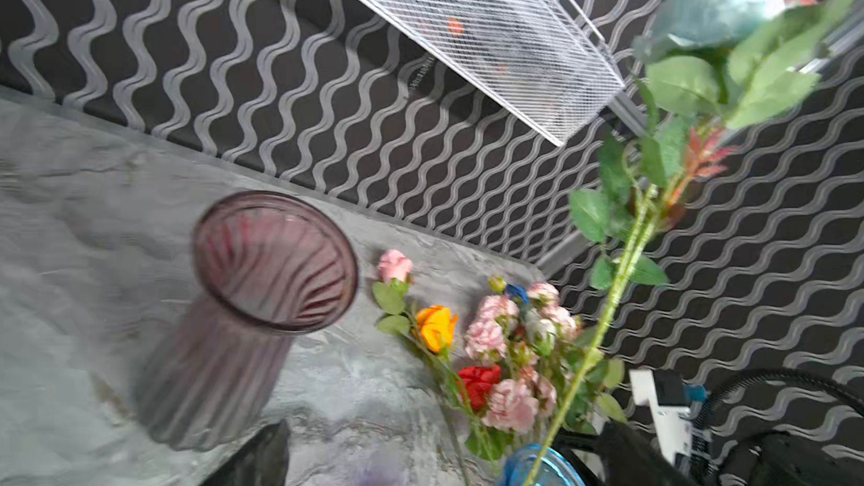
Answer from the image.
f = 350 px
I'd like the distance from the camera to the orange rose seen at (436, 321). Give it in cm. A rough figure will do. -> 52
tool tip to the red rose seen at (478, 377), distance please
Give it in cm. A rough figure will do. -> 45
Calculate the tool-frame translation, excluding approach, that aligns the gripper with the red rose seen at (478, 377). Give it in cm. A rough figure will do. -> 4 right / 31 down
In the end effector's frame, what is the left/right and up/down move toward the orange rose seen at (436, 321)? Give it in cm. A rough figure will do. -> 2 left / 24 down
